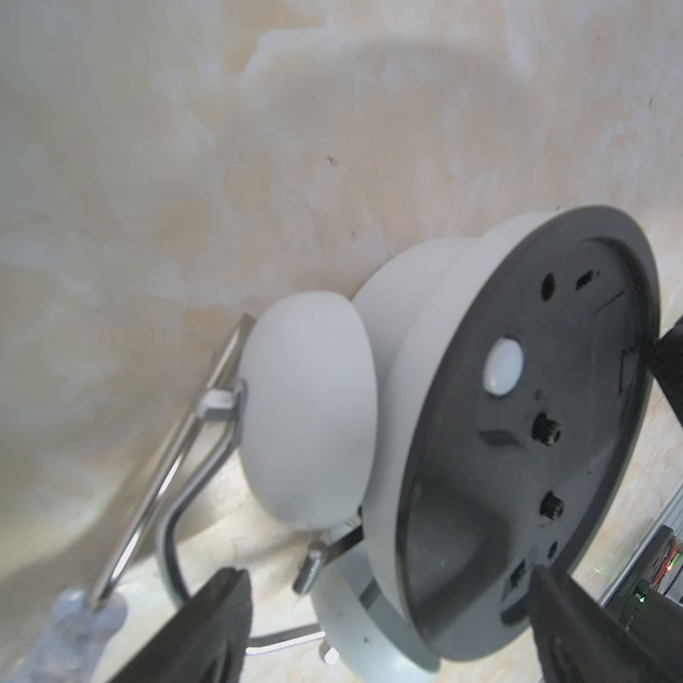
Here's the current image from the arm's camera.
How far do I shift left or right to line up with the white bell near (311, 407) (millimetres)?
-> left 12 millimetres
